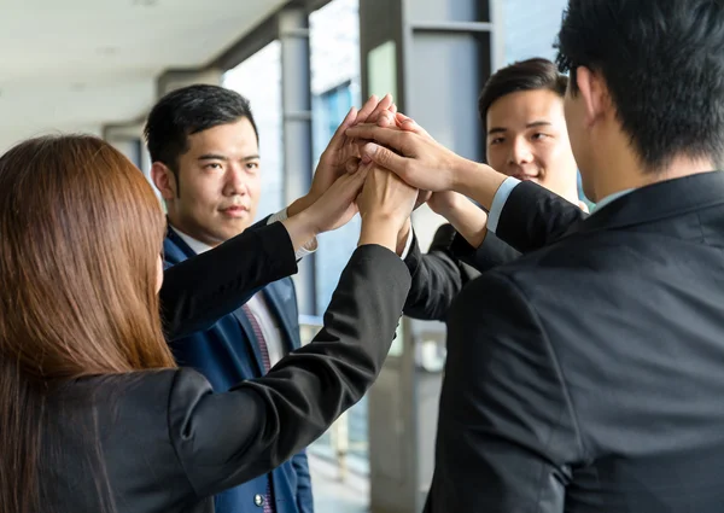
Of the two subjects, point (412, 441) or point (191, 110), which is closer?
point (191, 110)

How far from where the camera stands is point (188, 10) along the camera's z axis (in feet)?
28.0

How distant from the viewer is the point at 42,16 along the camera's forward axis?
8609 millimetres

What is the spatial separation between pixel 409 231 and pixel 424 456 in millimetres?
3437

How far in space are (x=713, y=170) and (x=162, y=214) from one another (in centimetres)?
74

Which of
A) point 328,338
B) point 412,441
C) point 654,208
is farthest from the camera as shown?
point 412,441

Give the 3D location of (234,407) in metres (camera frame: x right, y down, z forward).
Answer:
(-0.17, 0.20, 1.11)

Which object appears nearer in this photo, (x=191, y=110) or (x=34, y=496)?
(x=34, y=496)

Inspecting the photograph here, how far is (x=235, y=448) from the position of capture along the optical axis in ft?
3.59

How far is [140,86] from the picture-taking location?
1311cm

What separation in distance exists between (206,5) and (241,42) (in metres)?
1.64

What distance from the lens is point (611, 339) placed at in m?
0.96

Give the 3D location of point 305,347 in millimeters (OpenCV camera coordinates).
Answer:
(-82, 133, 1245)

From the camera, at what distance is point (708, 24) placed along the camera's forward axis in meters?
1.00

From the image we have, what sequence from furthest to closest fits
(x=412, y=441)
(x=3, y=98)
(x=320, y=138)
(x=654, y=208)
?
(x=3, y=98), (x=320, y=138), (x=412, y=441), (x=654, y=208)

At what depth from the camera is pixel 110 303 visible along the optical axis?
1126 millimetres

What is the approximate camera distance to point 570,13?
3.60 ft

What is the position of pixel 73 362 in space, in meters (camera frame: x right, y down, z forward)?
(-0.37, 0.14, 1.08)

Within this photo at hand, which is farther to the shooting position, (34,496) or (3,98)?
(3,98)

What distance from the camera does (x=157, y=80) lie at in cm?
1250

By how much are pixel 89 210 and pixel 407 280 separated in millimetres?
487

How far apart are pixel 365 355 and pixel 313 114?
22.7 ft

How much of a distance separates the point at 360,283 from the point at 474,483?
40cm
